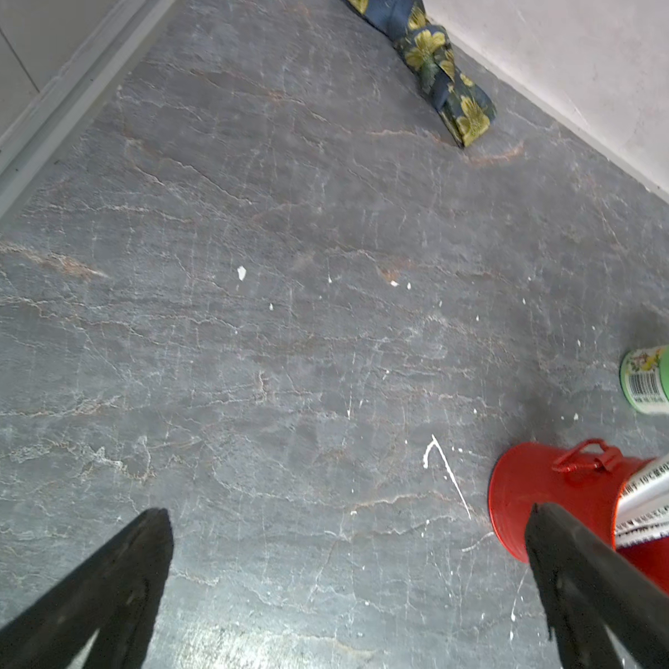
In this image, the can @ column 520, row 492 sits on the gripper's right.
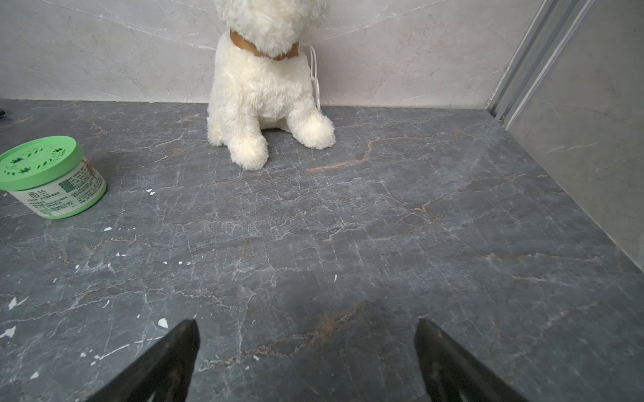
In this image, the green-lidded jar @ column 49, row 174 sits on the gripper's left.
